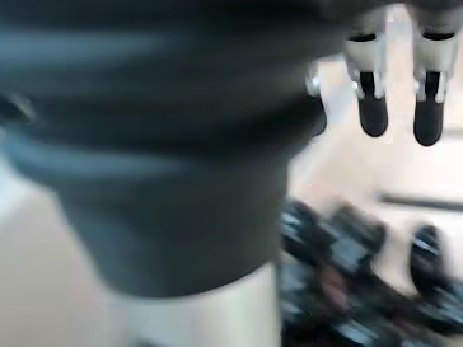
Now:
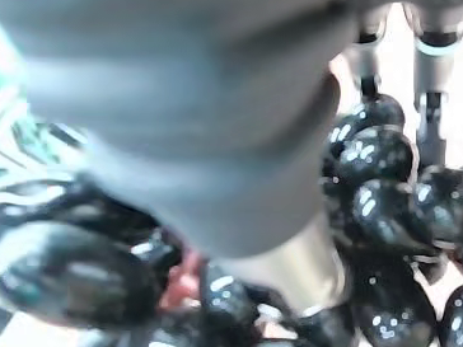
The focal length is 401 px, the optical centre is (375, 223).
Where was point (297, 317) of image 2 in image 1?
on the gripper
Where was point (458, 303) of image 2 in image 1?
on the gripper
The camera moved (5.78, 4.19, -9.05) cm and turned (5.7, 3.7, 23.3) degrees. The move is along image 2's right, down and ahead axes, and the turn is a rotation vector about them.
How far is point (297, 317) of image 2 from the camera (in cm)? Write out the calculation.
In image 1: it moves with the camera, so can't triangulate
Depth by eye ≈ 7.0 cm
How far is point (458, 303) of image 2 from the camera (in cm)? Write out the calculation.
In image 1: it moves with the camera, so can't triangulate
Depth by eye ≈ 7.7 cm
